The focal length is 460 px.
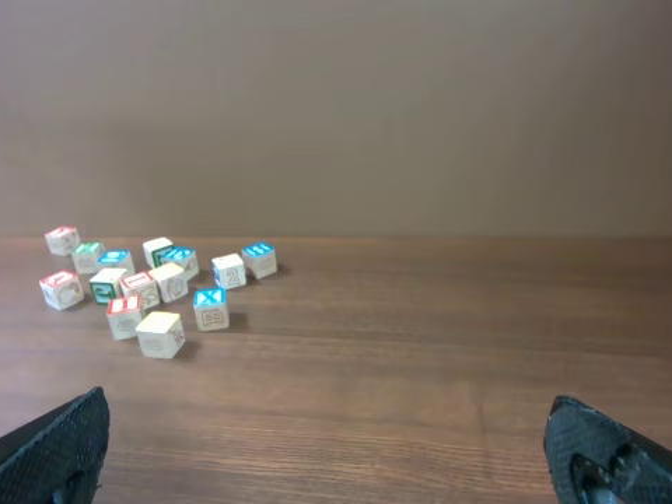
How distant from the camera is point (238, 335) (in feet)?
1.408

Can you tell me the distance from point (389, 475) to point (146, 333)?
24.0cm

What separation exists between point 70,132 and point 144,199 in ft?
0.426

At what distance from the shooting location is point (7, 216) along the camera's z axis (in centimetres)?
67.8

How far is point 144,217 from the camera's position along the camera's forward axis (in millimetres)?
655

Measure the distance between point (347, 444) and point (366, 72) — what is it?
16.24 inches

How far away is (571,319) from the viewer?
1.415 feet

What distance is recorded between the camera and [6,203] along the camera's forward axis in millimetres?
669

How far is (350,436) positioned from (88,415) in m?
0.257

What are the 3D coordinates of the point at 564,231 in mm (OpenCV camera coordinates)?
(300, -27, 598)

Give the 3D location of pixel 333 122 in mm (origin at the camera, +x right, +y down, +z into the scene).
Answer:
(-3, -162, 567)

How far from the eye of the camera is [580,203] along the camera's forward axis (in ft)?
1.900

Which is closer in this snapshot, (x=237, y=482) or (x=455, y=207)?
(x=237, y=482)

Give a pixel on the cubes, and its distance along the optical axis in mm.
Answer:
(160,332), 395 mm

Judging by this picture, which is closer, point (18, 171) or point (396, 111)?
point (396, 111)

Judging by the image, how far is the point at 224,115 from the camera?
1.892ft

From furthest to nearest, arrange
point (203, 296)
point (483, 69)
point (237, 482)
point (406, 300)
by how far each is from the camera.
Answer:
point (483, 69), point (406, 300), point (203, 296), point (237, 482)

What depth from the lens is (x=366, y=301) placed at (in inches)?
18.67
